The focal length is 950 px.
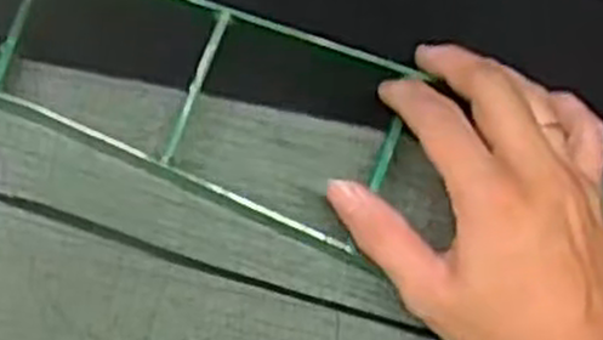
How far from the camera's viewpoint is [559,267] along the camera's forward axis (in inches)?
15.67

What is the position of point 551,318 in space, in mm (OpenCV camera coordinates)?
(103, 61, 395)

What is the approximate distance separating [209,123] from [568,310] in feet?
0.63

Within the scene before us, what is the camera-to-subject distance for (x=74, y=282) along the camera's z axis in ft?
1.48

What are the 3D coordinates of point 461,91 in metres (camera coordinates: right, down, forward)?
(0.072, -0.035, 0.438)

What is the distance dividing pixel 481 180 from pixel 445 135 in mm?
25

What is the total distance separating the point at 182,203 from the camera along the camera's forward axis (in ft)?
1.53

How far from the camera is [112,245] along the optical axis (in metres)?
0.46

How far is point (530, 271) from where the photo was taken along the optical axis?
0.40m

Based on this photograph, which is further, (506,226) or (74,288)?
(74,288)

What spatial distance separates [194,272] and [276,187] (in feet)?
0.20

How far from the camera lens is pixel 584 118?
1.488 ft

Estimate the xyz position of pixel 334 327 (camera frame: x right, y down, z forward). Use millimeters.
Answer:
(16, 77, 465)

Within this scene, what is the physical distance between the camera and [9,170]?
454mm

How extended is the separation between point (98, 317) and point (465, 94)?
0.656ft

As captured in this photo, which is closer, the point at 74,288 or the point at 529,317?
the point at 529,317

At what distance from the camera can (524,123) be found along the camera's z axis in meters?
0.42

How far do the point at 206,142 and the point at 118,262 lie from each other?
73 millimetres

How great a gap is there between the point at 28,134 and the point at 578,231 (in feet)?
0.85

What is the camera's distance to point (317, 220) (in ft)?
1.55
